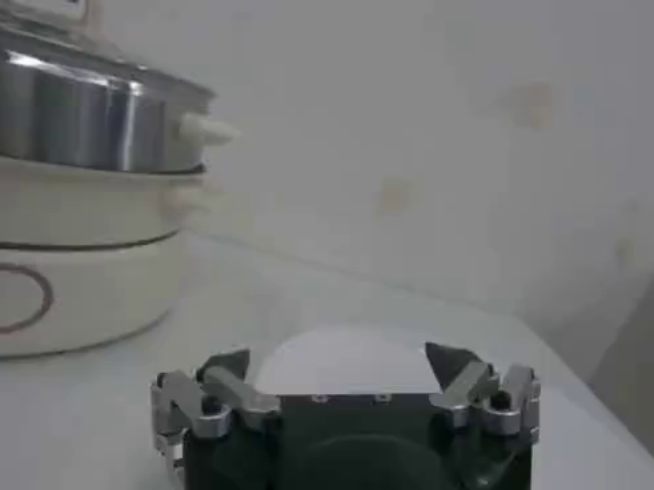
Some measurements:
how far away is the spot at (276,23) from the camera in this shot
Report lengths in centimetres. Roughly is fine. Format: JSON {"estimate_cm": 64}
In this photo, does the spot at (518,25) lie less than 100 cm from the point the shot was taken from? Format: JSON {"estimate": true}
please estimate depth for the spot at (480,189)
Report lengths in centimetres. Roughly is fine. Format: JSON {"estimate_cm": 67}
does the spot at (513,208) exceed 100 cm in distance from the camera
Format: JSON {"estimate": false}
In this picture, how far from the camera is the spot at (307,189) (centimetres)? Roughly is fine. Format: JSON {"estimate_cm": 69}
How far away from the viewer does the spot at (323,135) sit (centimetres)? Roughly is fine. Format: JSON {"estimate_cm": 67}
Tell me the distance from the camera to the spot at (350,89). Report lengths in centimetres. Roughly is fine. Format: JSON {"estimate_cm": 65}
